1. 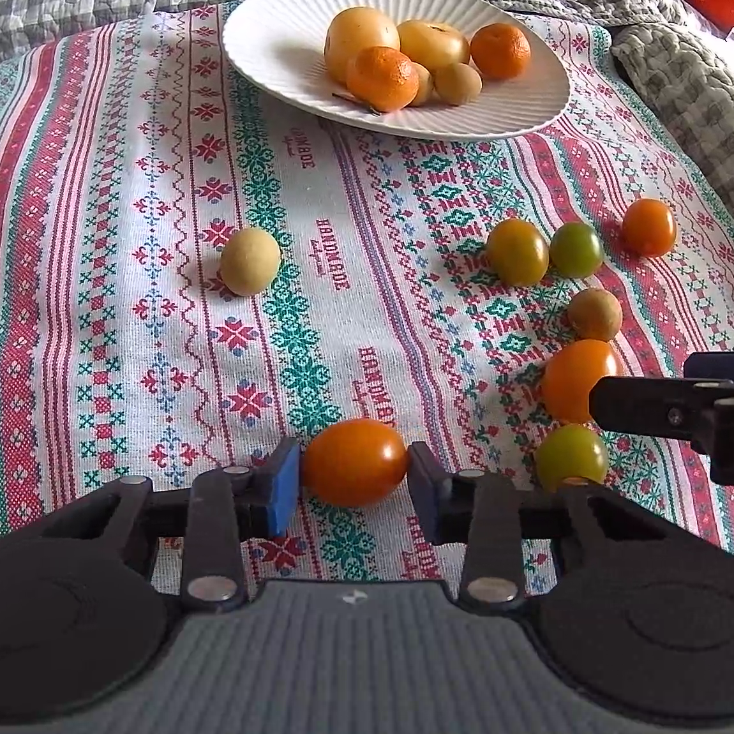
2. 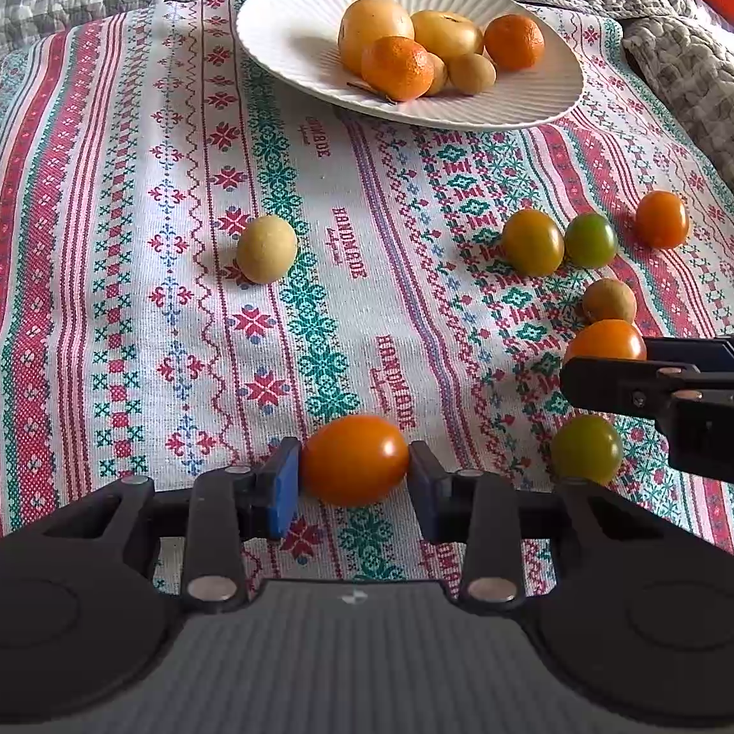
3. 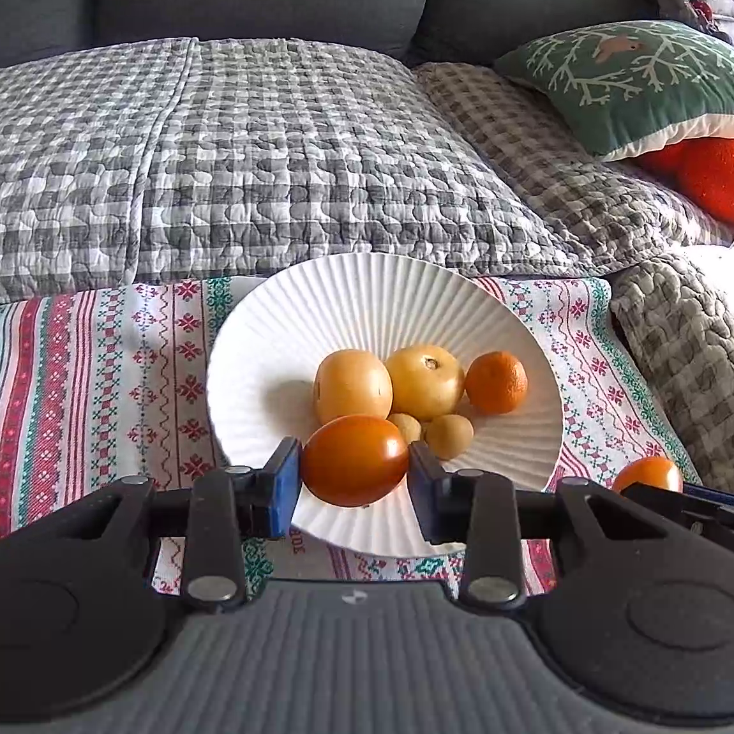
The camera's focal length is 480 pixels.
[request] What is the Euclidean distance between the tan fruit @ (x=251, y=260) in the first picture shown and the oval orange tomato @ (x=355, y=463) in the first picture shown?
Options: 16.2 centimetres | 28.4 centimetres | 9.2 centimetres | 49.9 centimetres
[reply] 9.2 centimetres
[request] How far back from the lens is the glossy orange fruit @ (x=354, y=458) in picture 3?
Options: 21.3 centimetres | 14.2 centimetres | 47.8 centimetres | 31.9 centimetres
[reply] 14.2 centimetres
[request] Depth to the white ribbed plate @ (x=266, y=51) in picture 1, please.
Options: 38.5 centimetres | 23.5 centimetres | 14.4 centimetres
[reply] 23.5 centimetres
